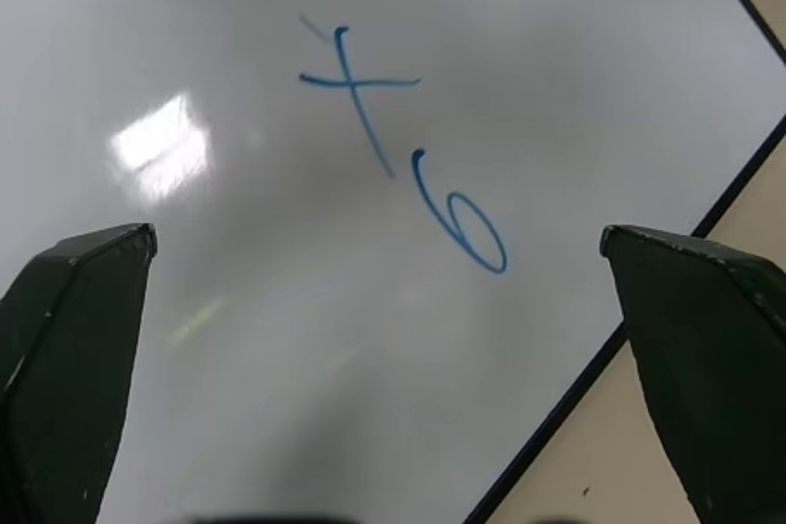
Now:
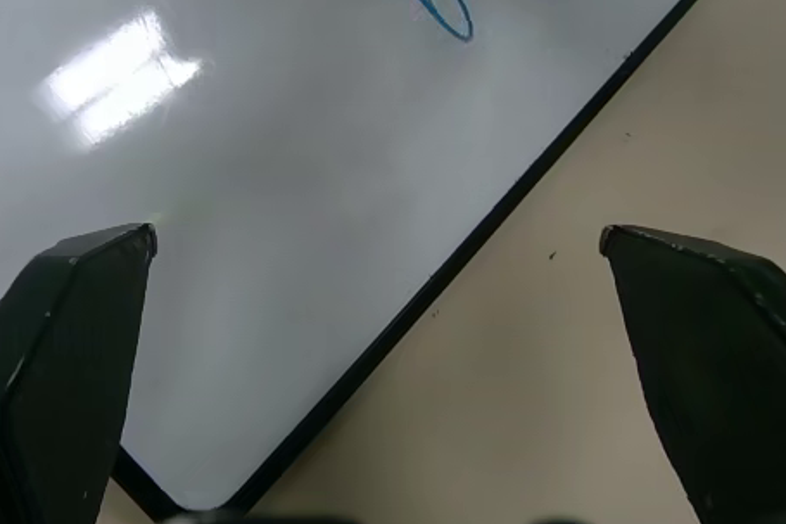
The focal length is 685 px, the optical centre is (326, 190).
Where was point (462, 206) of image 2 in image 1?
[496, 442]
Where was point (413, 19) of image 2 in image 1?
[448, 258]
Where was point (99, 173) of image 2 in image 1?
[151, 449]
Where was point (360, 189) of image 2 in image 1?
[395, 436]
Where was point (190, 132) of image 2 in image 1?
[234, 399]
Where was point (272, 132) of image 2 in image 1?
[310, 389]
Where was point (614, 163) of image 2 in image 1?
hidden
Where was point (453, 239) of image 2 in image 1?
[487, 477]
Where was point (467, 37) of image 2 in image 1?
[501, 268]
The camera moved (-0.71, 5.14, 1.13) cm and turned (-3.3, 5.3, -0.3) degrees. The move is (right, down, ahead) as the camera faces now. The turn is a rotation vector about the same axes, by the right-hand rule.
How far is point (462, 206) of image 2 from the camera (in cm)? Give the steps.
In image 1: (496, 442)
Lens distortion: small
Corrected for the turn = (496, 442) rotated by (3.3, -5.3, 0.3) degrees = (426, 395)
Shift in y = 395 - 206 = 189 px
Pixels from centre = 395 - 190 = 205 px
Depth = (focal length × move down - pixels from centre × move ahead) / shift = (685 × 5.14 - 205 × 1.13) / 189 = (3520.9 - 231.65) / 189 = 3289.25 / 189 = 17.4 cm
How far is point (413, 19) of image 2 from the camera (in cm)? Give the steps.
In image 1: (448, 258)
Lens distortion: small
Corrected for the turn = (448, 258) rotated by (3.3, -5.3, 0.3) degrees = (383, 218)
Shift in y = 218 - 19 = 199 px
Pixels from centre = 218 - 190 = 28 px
Depth = (focal length × move down - pixels from centre × move ahead) / shift = (685 × 5.14 - 28 × 1.13) / 199 = (3520.9 - 31.64) / 199 = 3489.26 / 199 = 17.5 cm
